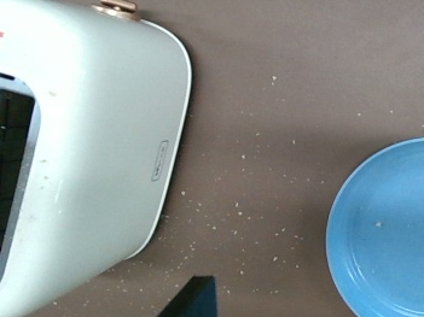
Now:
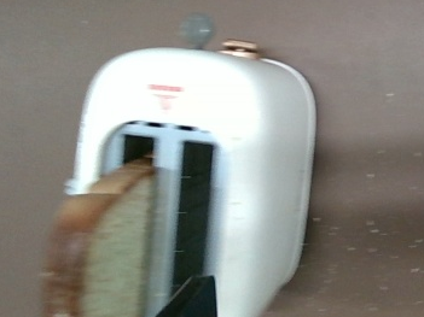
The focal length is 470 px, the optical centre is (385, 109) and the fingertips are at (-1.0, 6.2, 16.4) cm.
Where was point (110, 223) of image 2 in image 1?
out of view
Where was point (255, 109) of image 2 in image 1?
[80, 66]
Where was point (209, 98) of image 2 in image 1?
[32, 47]
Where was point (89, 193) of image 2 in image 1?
out of view
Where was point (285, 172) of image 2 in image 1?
[125, 139]
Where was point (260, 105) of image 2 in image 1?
[87, 63]
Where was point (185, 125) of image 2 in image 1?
[3, 73]
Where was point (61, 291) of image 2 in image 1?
out of view
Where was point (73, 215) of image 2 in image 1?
out of view
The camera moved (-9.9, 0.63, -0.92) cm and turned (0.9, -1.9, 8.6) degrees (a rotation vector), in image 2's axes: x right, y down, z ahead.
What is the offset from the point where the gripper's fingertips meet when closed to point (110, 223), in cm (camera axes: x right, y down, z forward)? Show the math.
In image 1: out of view, so can't triangulate
Depth by eye ≈ 27.0 cm
Right of the camera ≈ -16.0 cm
Down from the camera ≈ 6.7 cm
From the fingertips = (right, down, depth) − fingertips = (-16.0, 6.7, 27.0) − (-1.0, 6.2, 16.4) = (-15.0, 0.5, 10.6) cm
Between the fingers? no
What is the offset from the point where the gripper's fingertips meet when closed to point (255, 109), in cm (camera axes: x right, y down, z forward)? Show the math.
In image 1: (80, 66)
Lens distortion: small
Without the rotation = (80, 66) rotated by (-0.9, 1.9, -8.6) degrees = (99, 118)
Shift in x = 99 − 255 = -156 px
Pixels from centre = 99 − 385 = -286 px
Depth = (focal length × move right − pixels from centre × move ahead) ÷ shift = (470 × (-9.9) − (-286) × (-0.92)) ÷ (-156) = (-4653 − 263.12) ÷ (-156) = -4916.12 ÷ (-156) = 31.5 cm
Right of the camera = (x − centre x) × depth ÷ focal length = (255 − 385) × 31.5 ÷ 470 = -8.7 cm
Down from the camera = (y − centre y) × depth ÷ focal length = (109 − 109) × 31.5 ÷ 470 = 0.0 cm
From the fingertips = (right, down, depth) − fingertips = (-8.7, 0.0, 31.5) − (-1.0, 6.2, 16.4) = (-7.7, -6.2, 15.1) cm
Between the fingers? no
